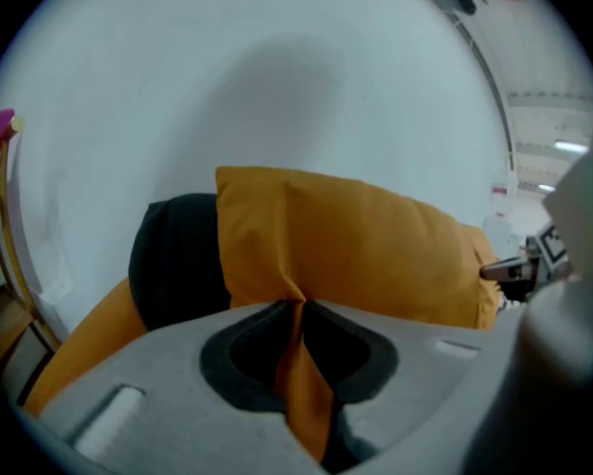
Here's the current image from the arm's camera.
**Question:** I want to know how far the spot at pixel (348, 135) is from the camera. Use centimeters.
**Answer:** 27.8

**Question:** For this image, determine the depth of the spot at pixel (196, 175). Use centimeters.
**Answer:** 22.7

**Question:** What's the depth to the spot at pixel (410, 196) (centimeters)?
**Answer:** 38.3

